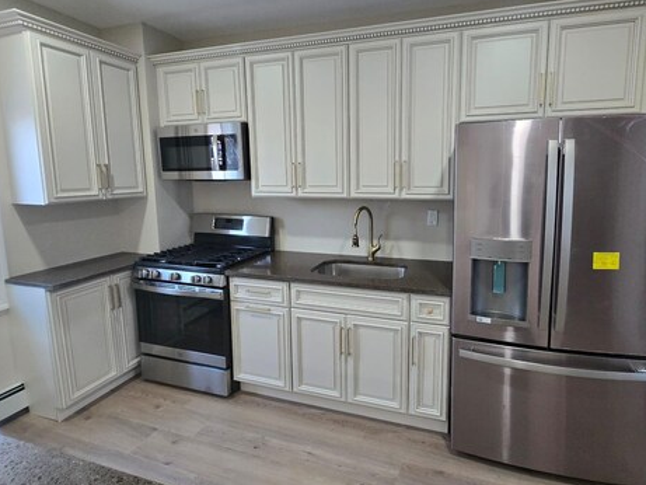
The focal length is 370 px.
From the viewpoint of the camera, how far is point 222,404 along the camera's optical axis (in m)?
2.71

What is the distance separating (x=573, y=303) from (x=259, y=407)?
2.05 meters

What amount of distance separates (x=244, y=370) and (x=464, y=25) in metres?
2.66

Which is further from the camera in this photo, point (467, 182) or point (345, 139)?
point (345, 139)

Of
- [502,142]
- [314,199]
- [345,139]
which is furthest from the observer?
[314,199]

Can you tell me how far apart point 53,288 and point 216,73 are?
1.75 m

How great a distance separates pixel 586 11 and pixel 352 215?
192 cm

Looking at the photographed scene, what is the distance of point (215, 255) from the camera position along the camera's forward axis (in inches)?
115

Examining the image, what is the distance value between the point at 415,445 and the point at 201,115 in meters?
2.69

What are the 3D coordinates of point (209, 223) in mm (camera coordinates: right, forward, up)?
(-960, 3361, 181)

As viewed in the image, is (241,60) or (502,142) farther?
(241,60)

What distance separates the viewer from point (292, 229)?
3110 mm

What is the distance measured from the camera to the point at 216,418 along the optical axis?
8.43 feet

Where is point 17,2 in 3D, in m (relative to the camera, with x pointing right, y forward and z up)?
(-1.94, 2.54, 1.56)

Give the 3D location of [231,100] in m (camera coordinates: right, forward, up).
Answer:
(-0.65, 2.76, 1.06)

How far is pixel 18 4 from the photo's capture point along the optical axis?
8.37 ft

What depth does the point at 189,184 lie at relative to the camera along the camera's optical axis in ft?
11.3

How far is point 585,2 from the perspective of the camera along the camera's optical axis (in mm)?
1764

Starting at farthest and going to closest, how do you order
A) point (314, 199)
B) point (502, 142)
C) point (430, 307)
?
point (314, 199) > point (430, 307) > point (502, 142)

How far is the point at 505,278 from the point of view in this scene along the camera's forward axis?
1.80 metres

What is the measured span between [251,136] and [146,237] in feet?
4.09

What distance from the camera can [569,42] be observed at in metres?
1.85
